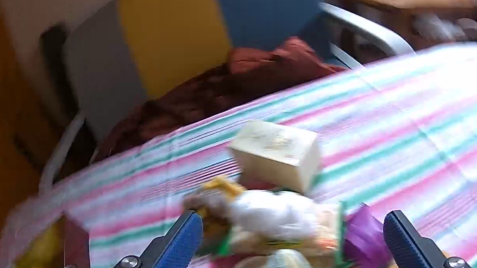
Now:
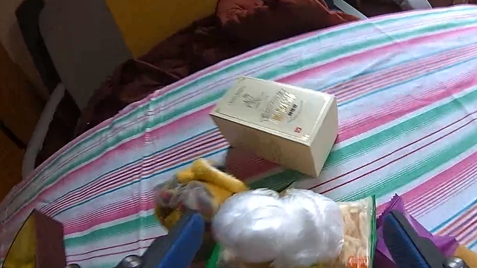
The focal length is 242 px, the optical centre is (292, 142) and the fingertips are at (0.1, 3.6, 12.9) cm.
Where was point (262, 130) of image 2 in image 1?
[264, 157]
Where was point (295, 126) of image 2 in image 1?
[289, 154]
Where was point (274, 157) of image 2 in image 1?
[273, 179]
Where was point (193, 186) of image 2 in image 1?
[213, 192]
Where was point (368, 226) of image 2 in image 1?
[337, 221]
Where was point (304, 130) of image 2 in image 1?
[296, 156]
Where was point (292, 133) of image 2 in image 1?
[286, 158]
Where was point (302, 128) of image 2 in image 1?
[294, 155]
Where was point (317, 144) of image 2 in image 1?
[305, 167]
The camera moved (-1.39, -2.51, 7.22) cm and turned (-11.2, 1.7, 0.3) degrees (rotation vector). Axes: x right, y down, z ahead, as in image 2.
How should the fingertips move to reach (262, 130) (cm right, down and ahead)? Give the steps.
In image 1: (264, 157)
Lens distortion: small
With the camera's turn undone = (264, 157) rotated by (11.2, -1.7, -0.3) degrees = (256, 110)
Disparity in y = 110 - 130 = -20 px
Pixels from centre = 110 - 142 = -32 px
Depth = (focal length * move down - pixels from centre * move ahead) / disparity = (242 * (-2.51) - (-32) * 7.22) / (-20) = (-607.42 - (-231.04)) / (-20) = -376.38 / (-20) = 18.8 cm
Right of the camera = (x - centre x) * depth / focal length = (262 - 292) * 18.8 / 242 = -2.3 cm
Down from the camera = (y - centre y) * depth / focal length = (130 - 142) * 18.8 / 242 = -0.9 cm
Offset = (right, down, depth) - fingertips = (-2.3, -0.9, 18.8) - (0.1, 3.6, 12.9) = (-2.4, -4.5, 5.9) cm
Would closing now pinch that exact spot? no
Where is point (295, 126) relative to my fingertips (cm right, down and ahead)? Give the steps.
In image 1: (289, 154)
Lens distortion: small
With the camera's turn undone = (289, 154) rotated by (11.2, -1.7, -0.3) degrees = (282, 106)
Disparity in y = 106 - 126 = -20 px
Pixels from centre = 106 - 142 = -36 px
Depth = (focal length * move down - pixels from centre * move ahead) / disparity = (242 * (-2.51) - (-36) * 7.22) / (-20) = (-607.42 - (-259.92)) / (-20) = -347.5 / (-20) = 17.4 cm
Right of the camera = (x - centre x) * depth / focal length = (295 - 292) * 17.4 / 242 = 0.2 cm
Down from the camera = (y - centre y) * depth / focal length = (126 - 142) * 17.4 / 242 = -1.2 cm
Offset = (right, down, depth) - fingertips = (0.2, -1.2, 17.4) - (0.1, 3.6, 12.9) = (0.1, -4.8, 4.5) cm
Would closing now pinch that exact spot? no
